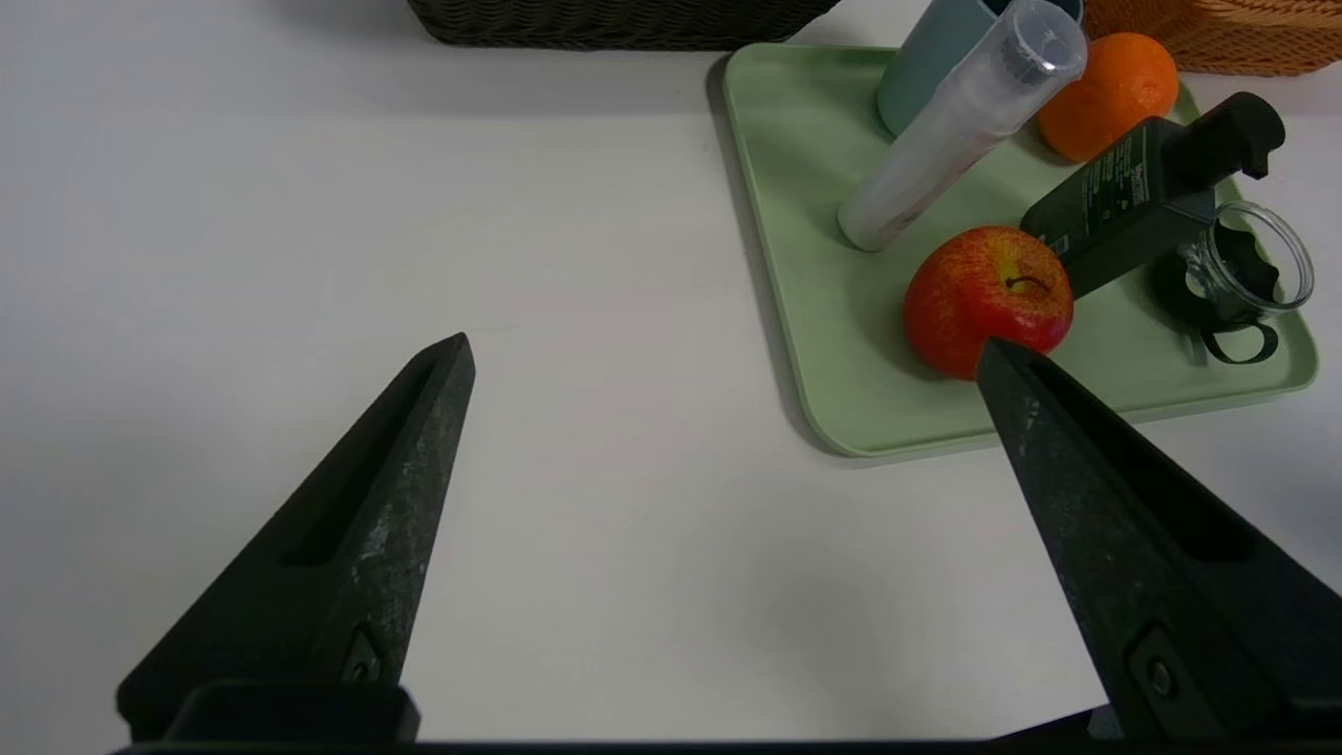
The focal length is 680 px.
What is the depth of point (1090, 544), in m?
0.090
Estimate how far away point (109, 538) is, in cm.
27.2
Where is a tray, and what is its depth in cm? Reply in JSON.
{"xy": [887, 410], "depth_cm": 37.2}
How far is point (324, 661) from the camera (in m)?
0.067
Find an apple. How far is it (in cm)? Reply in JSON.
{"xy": [990, 289], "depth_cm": 33.1}
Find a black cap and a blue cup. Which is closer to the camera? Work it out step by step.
Black cap: at (1228, 139), depth ≈ 31.1 cm
Blue cup: at (948, 33), depth ≈ 36.5 cm
Comparison: 31.1 < 36.5
Answer: black cap
